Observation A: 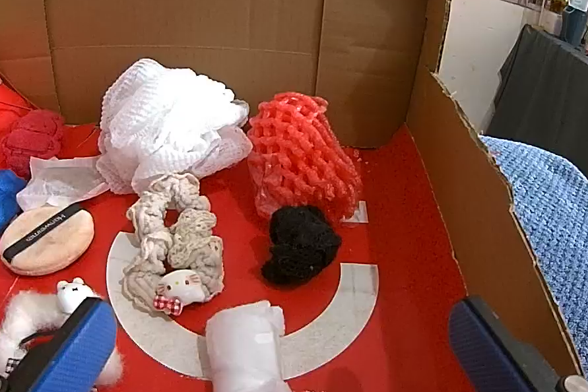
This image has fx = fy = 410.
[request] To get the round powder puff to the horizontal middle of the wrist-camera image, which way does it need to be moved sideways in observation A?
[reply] right
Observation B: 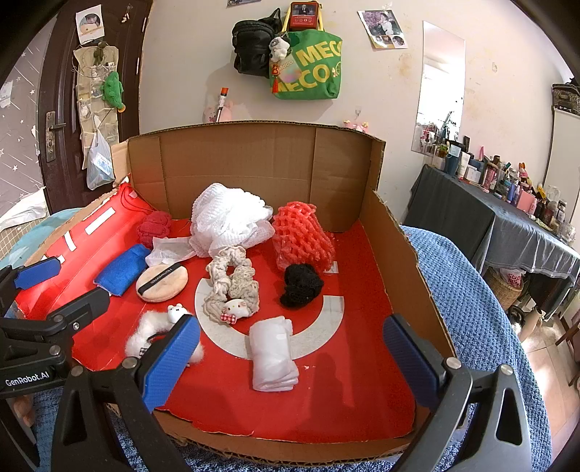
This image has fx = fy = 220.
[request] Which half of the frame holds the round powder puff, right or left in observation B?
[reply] left
